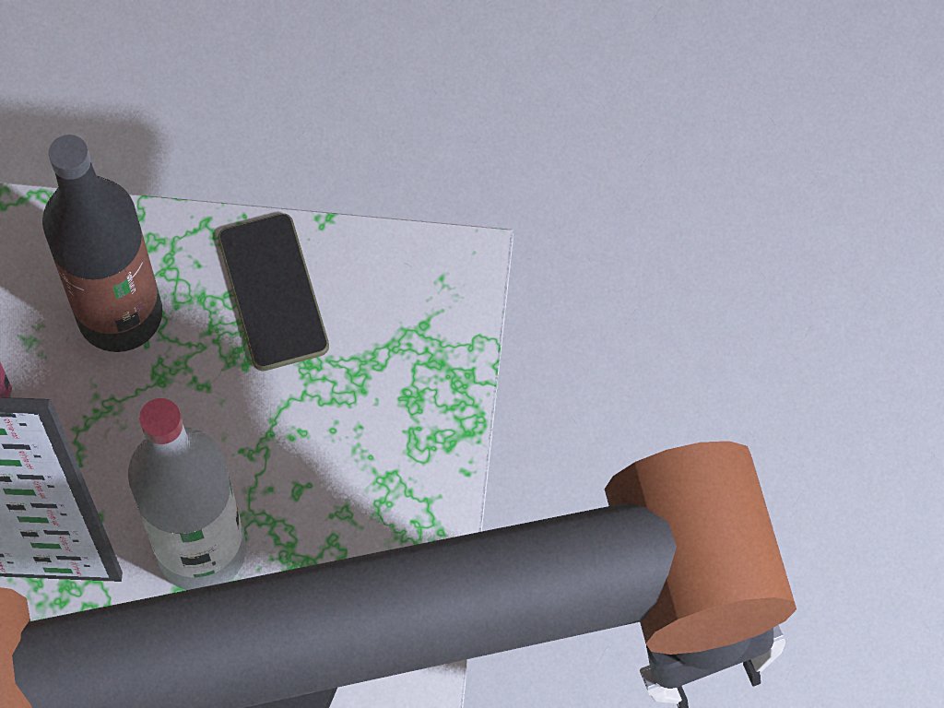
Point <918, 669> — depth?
Approx. 2.7 meters
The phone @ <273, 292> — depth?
Approx. 2.2 meters
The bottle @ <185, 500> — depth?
Approx. 1.9 meters
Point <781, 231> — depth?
Approx. 2.9 meters
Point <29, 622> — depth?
Approx. 1.5 meters
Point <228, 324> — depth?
Approx. 2.2 meters
